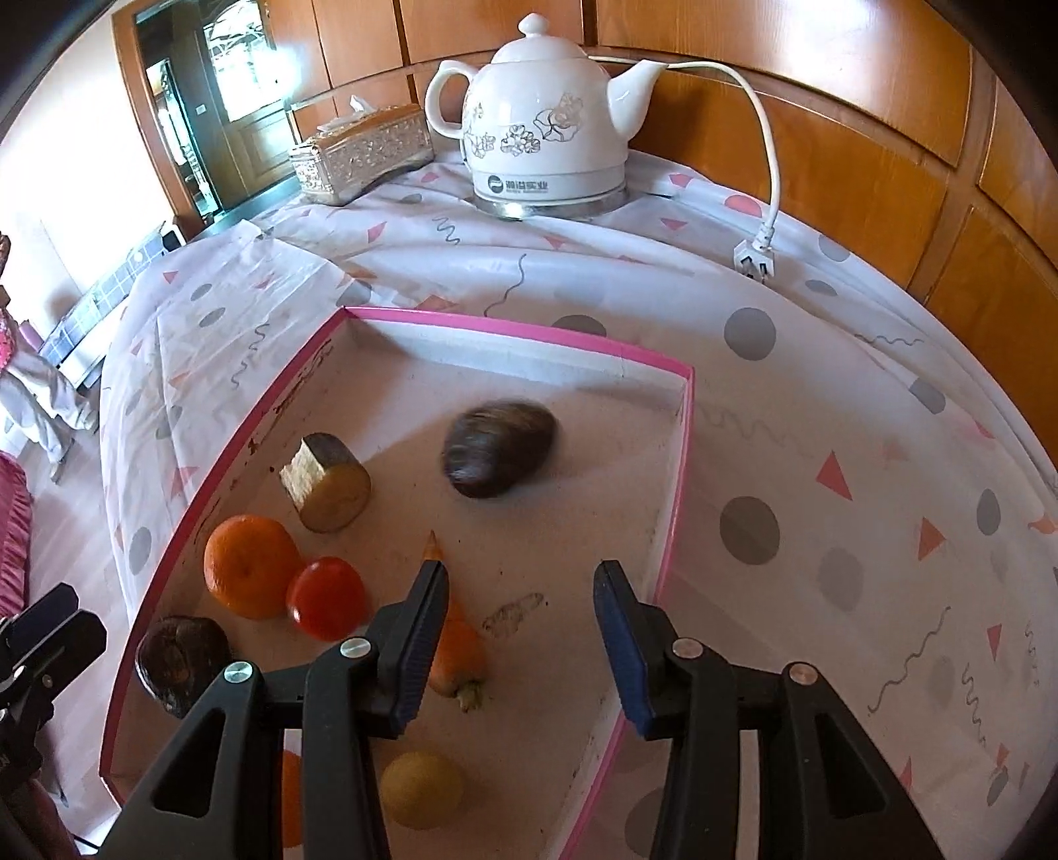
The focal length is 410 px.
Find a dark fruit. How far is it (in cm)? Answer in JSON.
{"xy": [497, 443], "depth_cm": 14.4}
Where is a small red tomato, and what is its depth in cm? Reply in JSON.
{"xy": [328, 604], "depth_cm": 11.8}
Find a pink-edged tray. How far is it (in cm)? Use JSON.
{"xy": [383, 380], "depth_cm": 19.8}
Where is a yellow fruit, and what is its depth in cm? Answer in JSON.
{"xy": [420, 786], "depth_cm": 8.6}
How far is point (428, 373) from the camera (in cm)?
19.7
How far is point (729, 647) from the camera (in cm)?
12.2
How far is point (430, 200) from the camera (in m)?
0.344
